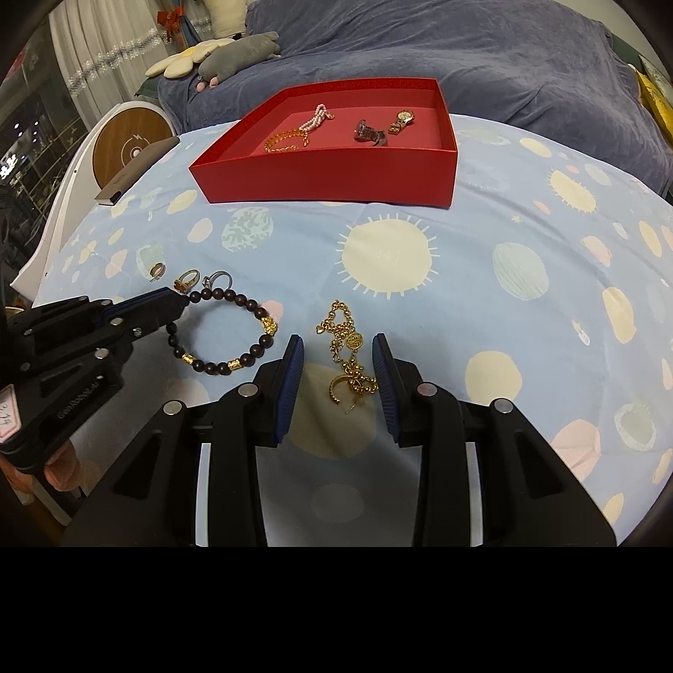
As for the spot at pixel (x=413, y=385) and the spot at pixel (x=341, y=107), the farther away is the spot at pixel (x=341, y=107).
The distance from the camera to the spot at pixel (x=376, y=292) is 0.15 m.
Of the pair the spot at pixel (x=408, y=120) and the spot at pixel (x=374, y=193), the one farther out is the spot at pixel (x=408, y=120).
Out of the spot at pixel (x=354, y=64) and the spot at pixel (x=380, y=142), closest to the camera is the spot at pixel (x=380, y=142).
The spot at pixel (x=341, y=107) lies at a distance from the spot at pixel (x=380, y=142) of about 0.16 m.
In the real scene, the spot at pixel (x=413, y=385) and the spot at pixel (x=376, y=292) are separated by 0.08 m, point to point.
